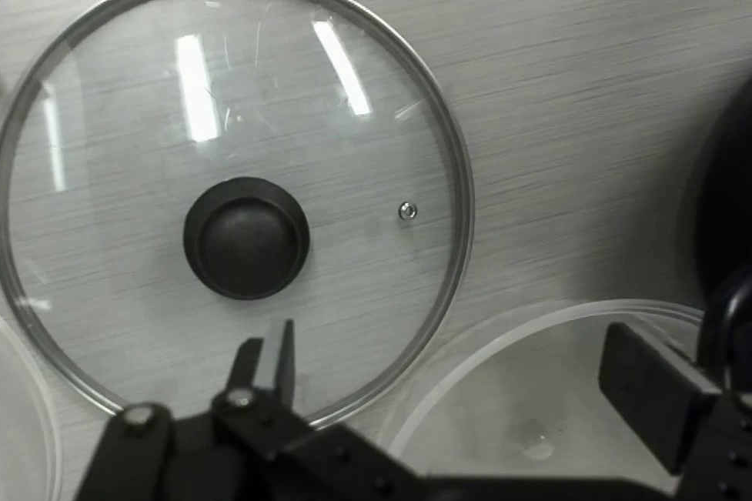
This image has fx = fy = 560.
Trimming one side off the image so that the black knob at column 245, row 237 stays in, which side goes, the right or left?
right

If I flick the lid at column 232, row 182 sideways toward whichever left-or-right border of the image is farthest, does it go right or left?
right

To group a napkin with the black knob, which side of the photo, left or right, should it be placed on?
left

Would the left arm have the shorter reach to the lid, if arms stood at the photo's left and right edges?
yes

